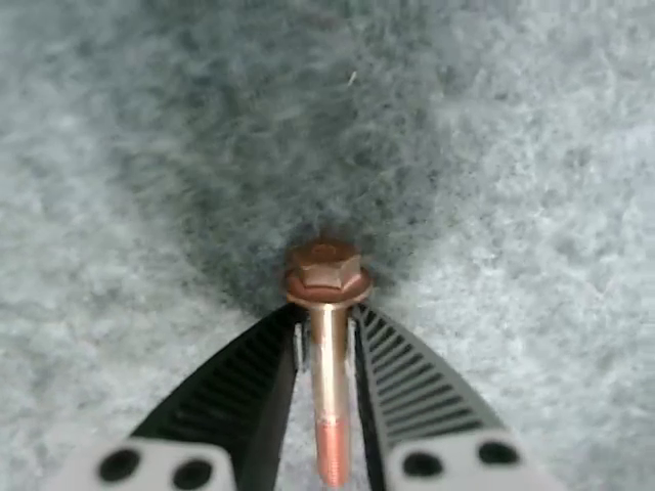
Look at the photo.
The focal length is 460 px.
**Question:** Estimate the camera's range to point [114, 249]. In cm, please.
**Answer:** It's roughly 10.4 cm from the lens.

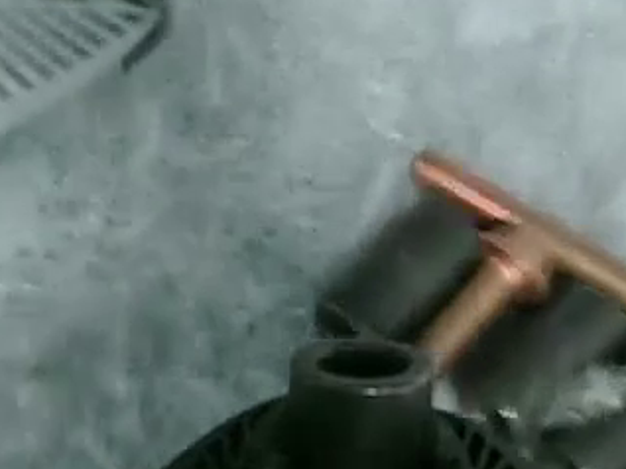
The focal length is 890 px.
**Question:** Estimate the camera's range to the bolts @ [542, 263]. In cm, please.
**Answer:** It's roughly 18.3 cm from the lens.

